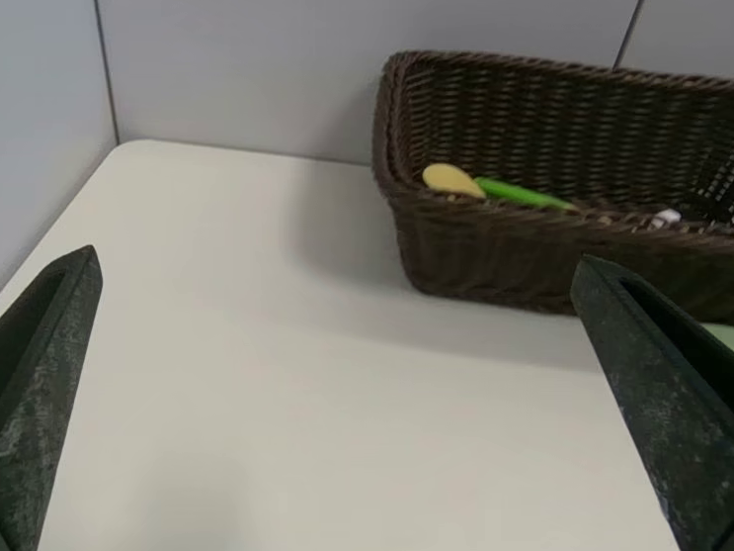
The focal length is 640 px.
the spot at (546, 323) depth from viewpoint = 43.3cm.
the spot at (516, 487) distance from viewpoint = 33.4cm.
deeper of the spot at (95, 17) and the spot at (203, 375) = The spot at (95, 17).
